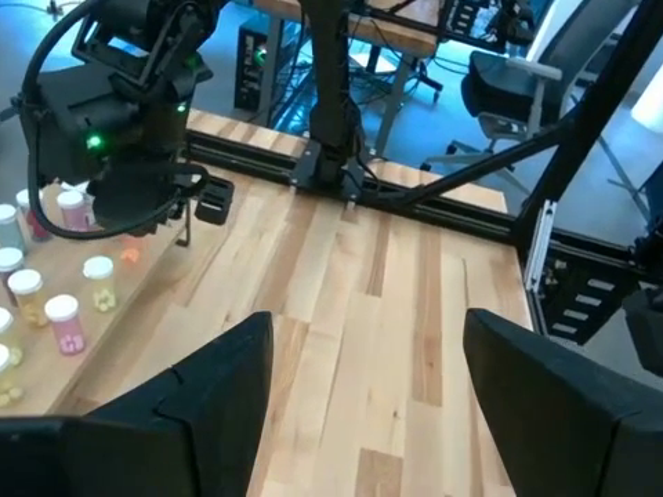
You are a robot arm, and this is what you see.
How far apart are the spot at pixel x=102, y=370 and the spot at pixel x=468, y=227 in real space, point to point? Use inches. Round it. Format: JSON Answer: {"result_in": 24}
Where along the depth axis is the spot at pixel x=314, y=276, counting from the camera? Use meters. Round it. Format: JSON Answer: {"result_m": 0.65}
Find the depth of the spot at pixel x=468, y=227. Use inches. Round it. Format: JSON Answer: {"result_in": 32}
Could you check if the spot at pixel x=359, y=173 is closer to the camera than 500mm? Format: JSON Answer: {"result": false}
